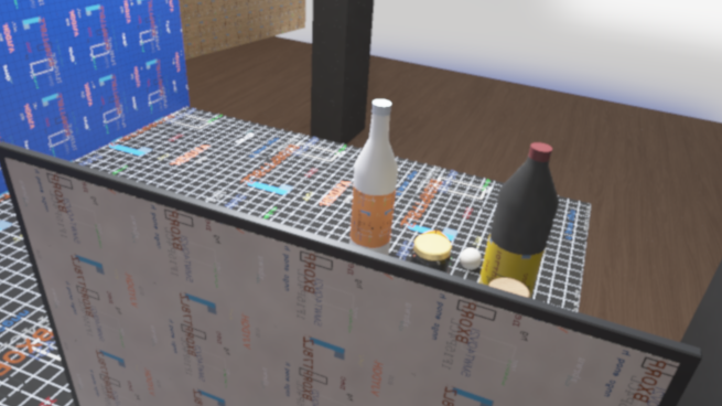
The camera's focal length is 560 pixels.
If I'm looking through this camera, how far away is the bottle located at x=521, y=222? Measure in meters.
That's 0.799 m.
When you look at this picture and think about how far things are from the camera, which would you say is nearer, the ball located at x=471, y=258 or the point at x=224, y=286?
The point at x=224, y=286, it seems.
Give me the range from the camera to the point at x=192, y=359. Measure in meters.
It's 0.481 m away.
Need to know the nearer one: the point at x=219, y=397 or the point at x=568, y=384.
The point at x=568, y=384.
Between the bottle located at x=521, y=222 and the ball located at x=471, y=258, what's the distance? Measure in meters.
Around 0.239 m.
From the camera's point of view, is the point at x=653, y=311 or the point at x=340, y=285 farther away?
The point at x=653, y=311 is deeper.
